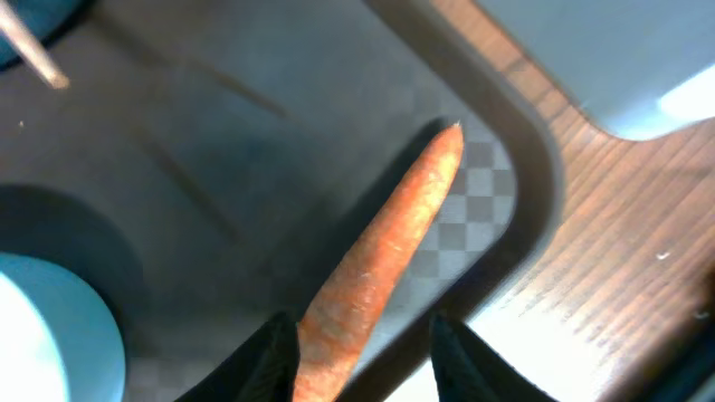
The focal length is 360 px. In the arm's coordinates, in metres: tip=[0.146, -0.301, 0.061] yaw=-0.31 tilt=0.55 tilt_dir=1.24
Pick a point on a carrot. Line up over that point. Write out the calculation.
Carrot: at (346, 307)
Where the gripper would land: (355, 301)
Error right in the image ≈ -0.004 m
Error up in the image ≈ -0.002 m
Image right, in the arm's axes = (cos(yaw), sin(yaw)) = (cos(-0.31), sin(-0.31)) = (0.952, -0.305)
Image up, in the arm's axes = (-sin(yaw), cos(yaw)) = (0.305, 0.952)
Move = error right × image right + error up × image up = -0.004 × (0.952, -0.305) + (-0.002) × (0.305, 0.952) = (-0.004, -0.001) m
New position = tip + move = (0.146, -0.301) + (-0.004, -0.001) = (0.142, -0.302) m
Length of the move = √((-0.004)² + (-0.001)²) = 0.004 m
Lined up before moving (within 0.02 m)? 0.004 < 0.02, so yes
